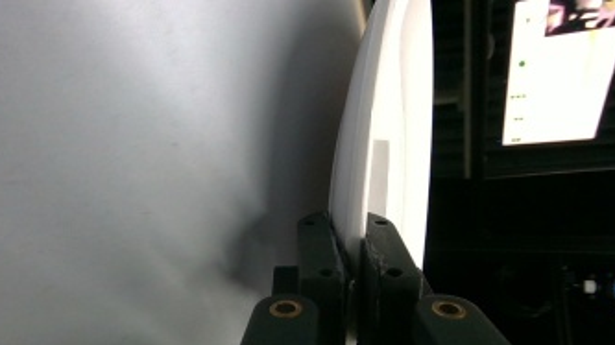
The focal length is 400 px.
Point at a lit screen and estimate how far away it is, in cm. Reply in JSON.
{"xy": [562, 63], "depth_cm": 131.1}
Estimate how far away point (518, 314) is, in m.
1.38
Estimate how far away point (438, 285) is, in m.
1.48
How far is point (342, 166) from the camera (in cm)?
11.3
